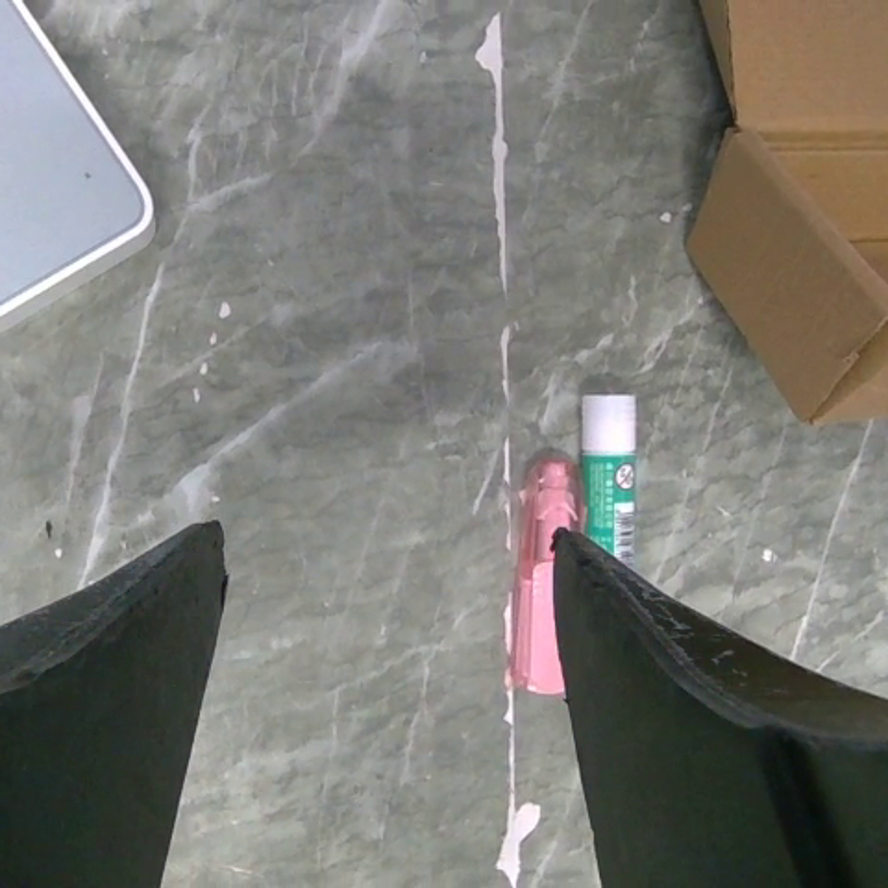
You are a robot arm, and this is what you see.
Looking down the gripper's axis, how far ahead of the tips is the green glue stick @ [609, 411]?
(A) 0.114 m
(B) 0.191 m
(A) 0.114 m
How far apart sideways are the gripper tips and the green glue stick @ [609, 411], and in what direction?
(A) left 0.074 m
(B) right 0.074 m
(B) right 0.074 m
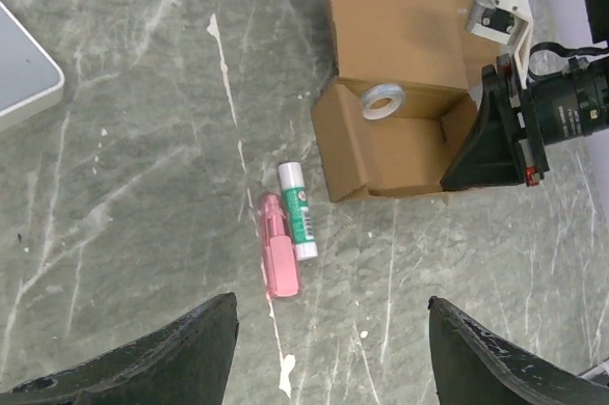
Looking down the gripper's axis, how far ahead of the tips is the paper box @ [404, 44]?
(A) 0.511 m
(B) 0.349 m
(B) 0.349 m
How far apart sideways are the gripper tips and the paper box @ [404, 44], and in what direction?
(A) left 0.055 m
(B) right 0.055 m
(B) right 0.055 m
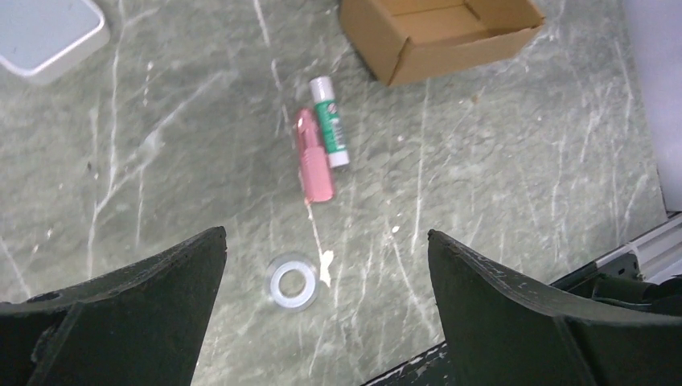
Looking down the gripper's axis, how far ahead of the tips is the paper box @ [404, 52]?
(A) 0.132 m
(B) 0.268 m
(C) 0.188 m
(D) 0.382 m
(C) 0.188 m
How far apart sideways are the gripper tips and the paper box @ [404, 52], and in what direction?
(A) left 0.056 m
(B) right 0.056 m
(B) right 0.056 m
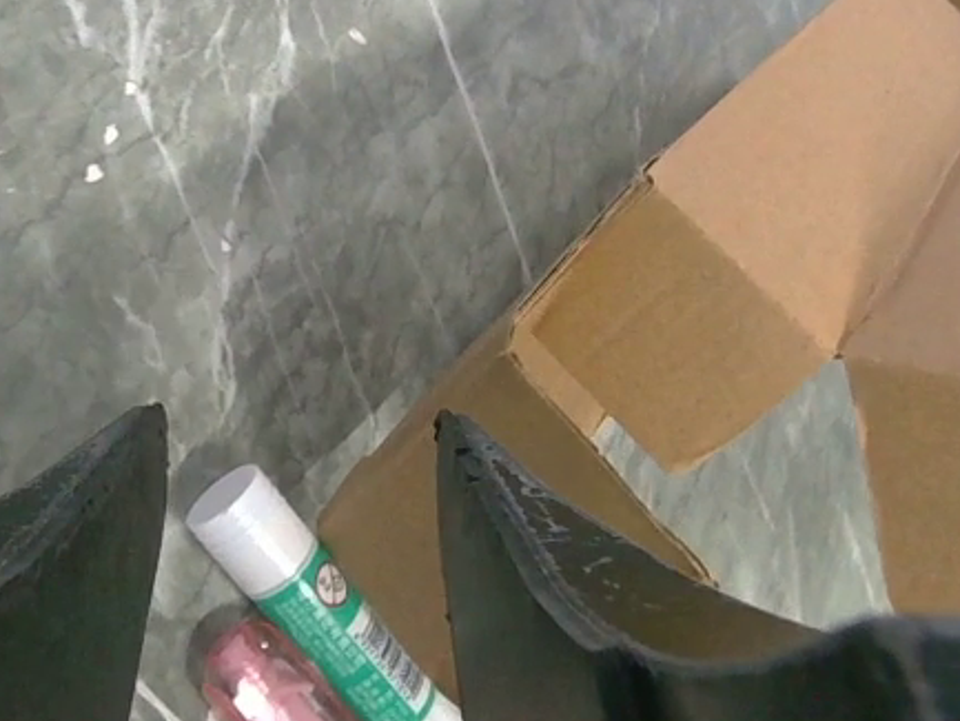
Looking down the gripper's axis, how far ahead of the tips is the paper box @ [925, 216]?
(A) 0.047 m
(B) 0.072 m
(B) 0.072 m
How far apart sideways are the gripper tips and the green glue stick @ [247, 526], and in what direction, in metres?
left 0.013 m
